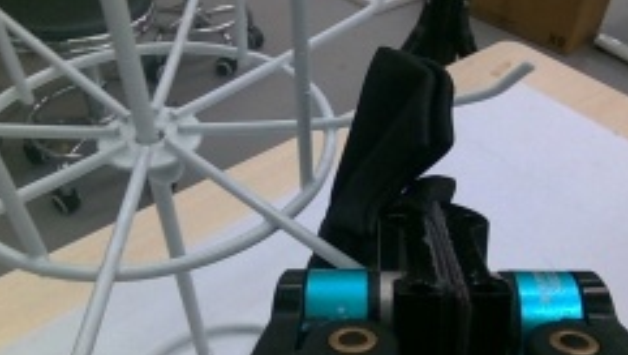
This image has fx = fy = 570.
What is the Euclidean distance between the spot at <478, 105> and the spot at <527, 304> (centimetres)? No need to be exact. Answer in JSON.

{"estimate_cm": 49}

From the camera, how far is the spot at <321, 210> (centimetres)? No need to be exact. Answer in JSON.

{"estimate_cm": 43}

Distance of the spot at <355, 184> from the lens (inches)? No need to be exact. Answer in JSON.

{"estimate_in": 5}

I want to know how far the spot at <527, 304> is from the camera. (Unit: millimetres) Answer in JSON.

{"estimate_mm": 80}

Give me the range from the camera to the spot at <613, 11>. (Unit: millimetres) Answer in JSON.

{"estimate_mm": 2242}

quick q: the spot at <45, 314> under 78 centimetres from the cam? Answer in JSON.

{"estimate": true}

